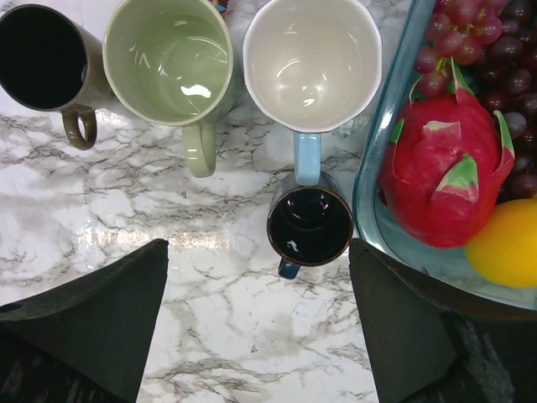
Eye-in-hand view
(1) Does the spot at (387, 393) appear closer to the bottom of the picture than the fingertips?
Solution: yep
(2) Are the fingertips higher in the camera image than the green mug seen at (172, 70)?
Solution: nope
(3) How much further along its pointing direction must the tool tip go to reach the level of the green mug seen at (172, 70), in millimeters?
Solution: 199 millimeters
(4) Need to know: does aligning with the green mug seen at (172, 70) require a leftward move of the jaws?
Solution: yep
